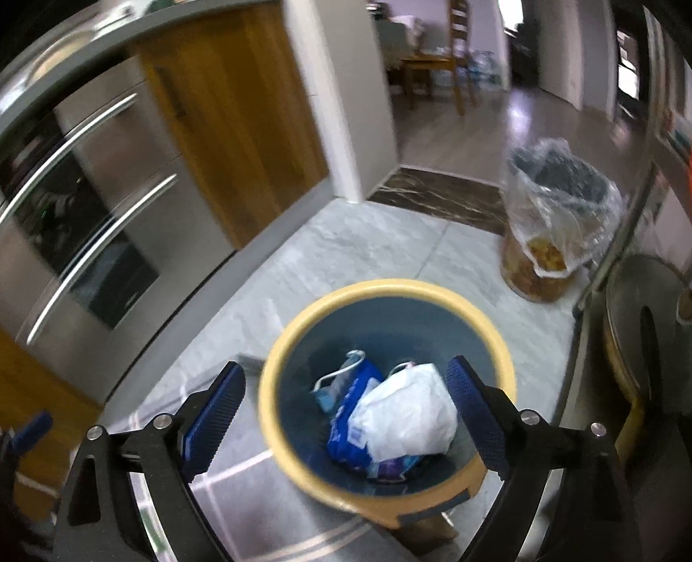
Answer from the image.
[INFO] measured depth of the plastic-lined bin at (x=557, y=217) (inches): 13.6
[INFO] depth of the yellow-rimmed bin at (x=302, y=325) (inches): 12.4
[INFO] lens-to-point (x=148, y=267) distance (inches): 20.6
[INFO] point (x=538, y=113) observed depth (inches): 59.0
[INFO] the blue packet at (x=347, y=434) depth (from camera) (inches): 13.9
[INFO] far object point (x=206, y=103) vs the crumpled white paper at (x=407, y=416): point (x=206, y=103)
[INFO] camera range to point (x=234, y=300) (inches): 29.9
